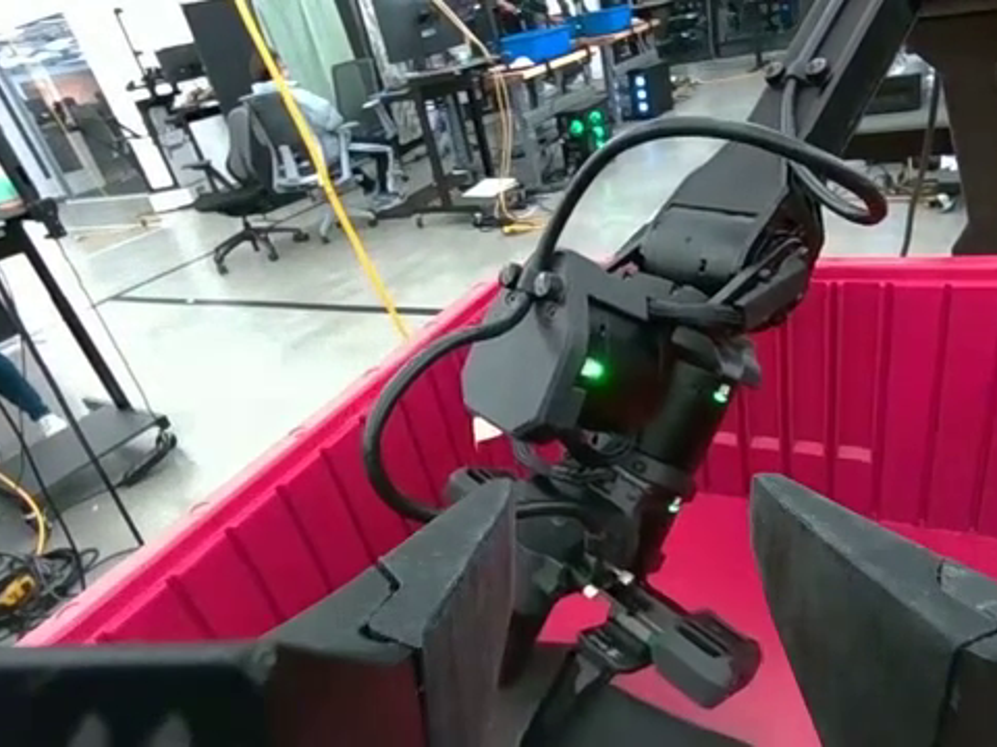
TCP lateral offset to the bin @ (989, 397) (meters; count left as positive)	-0.256
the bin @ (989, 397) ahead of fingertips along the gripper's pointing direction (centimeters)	29.9
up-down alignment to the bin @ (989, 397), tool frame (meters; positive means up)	-0.099
